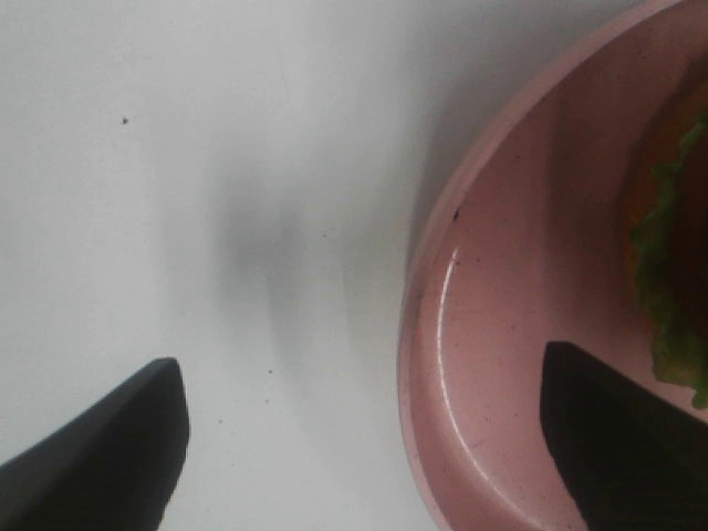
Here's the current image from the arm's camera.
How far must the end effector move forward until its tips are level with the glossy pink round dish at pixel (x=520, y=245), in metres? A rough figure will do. 0.05m.
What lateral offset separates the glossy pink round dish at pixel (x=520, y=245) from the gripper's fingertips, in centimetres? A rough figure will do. Right by 5cm.
